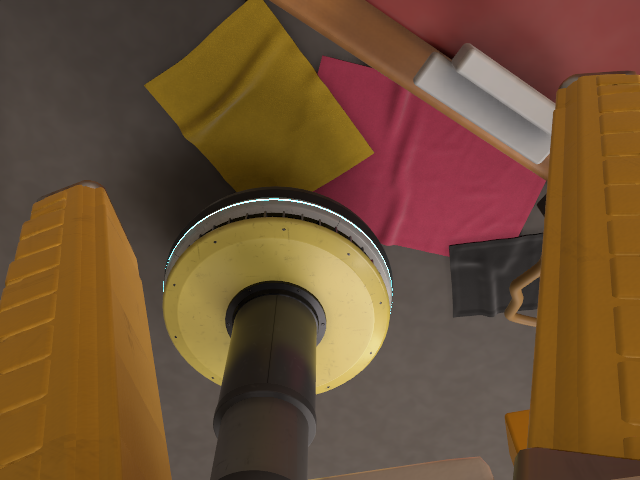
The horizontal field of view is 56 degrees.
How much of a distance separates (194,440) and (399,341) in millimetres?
686

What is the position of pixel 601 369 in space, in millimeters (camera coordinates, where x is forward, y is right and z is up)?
(69, 33, -15)

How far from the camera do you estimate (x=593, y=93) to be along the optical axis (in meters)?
0.137

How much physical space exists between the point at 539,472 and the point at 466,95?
12.69 inches

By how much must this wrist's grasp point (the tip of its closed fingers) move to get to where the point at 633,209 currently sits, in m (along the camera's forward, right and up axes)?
(-0.074, 0.046, -0.013)

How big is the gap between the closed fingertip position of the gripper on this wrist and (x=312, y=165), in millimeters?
1124

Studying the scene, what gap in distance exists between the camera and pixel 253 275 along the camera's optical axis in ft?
3.658

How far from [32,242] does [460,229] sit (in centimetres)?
129.2

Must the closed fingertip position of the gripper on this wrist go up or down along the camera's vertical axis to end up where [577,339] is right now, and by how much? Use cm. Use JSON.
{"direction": "down", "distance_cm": 3.1}

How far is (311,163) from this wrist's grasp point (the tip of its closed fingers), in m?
1.122

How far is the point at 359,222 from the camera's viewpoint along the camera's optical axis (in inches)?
45.67

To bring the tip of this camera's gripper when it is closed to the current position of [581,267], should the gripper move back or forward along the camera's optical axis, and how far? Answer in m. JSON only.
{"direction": "back", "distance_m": 0.081}

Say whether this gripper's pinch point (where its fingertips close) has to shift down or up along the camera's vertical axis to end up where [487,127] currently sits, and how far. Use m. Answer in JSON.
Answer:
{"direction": "up", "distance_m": 0.051}

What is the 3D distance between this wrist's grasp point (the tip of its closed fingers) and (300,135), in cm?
109.9

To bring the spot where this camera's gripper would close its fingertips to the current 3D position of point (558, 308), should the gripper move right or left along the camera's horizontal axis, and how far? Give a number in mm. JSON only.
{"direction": "right", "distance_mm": 30}

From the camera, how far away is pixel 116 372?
94mm

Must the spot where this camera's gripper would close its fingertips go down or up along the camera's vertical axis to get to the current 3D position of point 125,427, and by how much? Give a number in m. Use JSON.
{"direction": "down", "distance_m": 0.045}

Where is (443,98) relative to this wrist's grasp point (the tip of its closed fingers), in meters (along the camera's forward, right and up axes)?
(0.188, 0.071, 0.066)

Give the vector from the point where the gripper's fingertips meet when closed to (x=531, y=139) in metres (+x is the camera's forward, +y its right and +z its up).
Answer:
(0.201, 0.128, 0.044)

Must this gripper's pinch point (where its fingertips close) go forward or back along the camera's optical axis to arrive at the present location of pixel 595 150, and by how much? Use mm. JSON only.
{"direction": "back", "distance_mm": 54}
